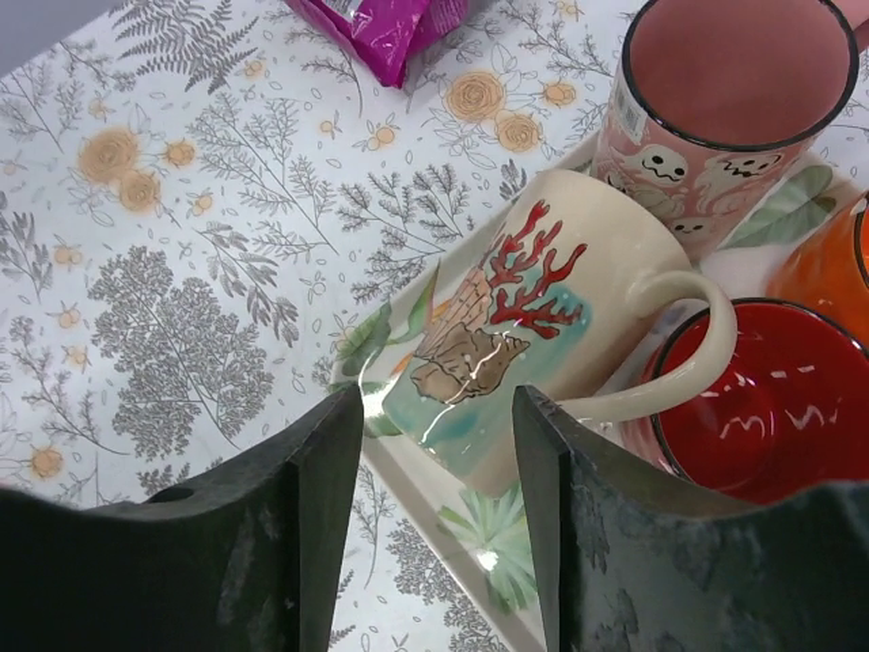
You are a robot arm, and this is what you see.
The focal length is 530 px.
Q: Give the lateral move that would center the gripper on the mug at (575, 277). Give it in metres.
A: 0.059m right
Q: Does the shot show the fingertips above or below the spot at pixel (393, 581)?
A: Above
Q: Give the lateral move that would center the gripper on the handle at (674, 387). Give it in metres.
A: 0.087m right
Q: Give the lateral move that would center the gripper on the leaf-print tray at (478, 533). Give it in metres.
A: 0.023m right
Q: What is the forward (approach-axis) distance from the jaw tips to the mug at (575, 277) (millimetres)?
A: 79mm
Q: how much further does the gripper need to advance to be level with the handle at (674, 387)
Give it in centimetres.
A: 2.6cm
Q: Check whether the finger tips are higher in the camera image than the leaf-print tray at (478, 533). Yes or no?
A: Yes
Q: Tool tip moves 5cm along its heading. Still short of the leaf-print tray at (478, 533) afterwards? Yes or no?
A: No
